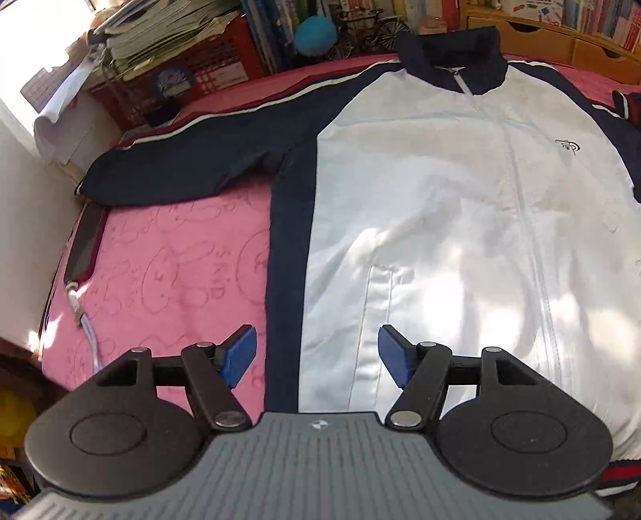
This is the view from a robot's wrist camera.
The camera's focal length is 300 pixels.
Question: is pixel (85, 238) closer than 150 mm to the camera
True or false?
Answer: False.

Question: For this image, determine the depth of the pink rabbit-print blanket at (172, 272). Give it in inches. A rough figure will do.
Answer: 12

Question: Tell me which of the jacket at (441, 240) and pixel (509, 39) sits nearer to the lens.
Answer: jacket at (441, 240)

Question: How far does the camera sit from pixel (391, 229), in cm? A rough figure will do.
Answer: 23

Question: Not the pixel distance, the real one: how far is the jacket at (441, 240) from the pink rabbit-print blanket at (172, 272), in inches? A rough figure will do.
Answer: 10

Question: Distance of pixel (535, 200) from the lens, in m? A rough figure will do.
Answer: 0.21

